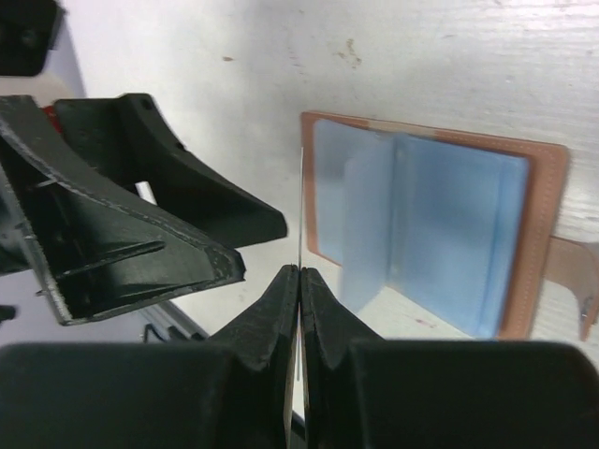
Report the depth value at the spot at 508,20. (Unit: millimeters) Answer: 164
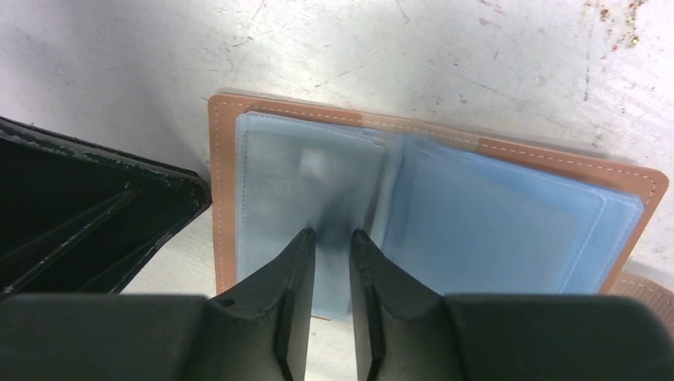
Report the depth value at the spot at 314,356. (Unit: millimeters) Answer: 193
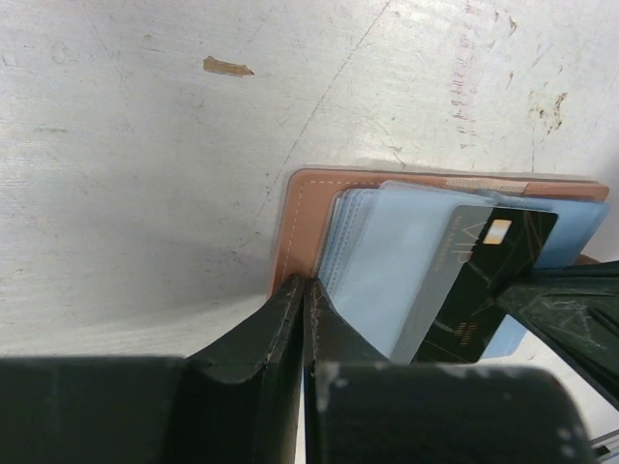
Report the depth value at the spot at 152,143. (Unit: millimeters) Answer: 108
